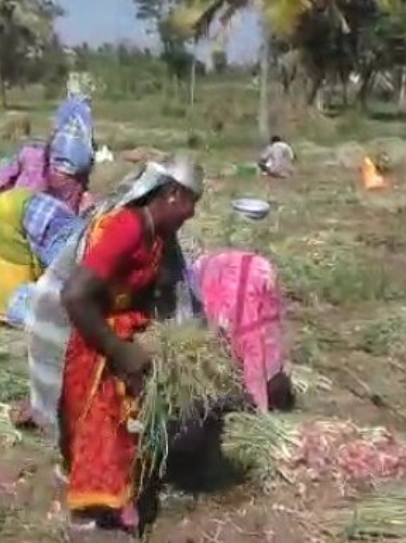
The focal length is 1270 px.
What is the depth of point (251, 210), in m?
9.88
